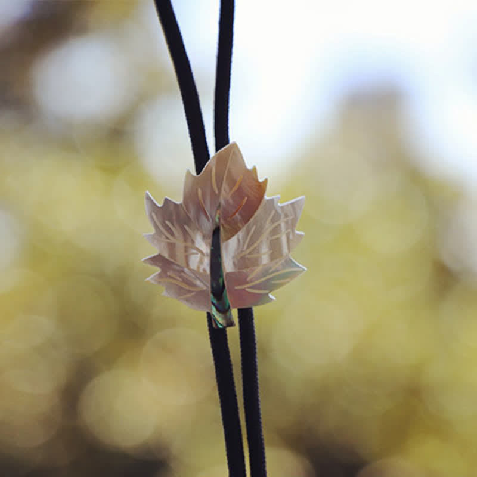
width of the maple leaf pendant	0.044 m
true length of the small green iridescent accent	0.030 m
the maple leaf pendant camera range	0.202 m
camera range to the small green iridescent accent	0.191 m
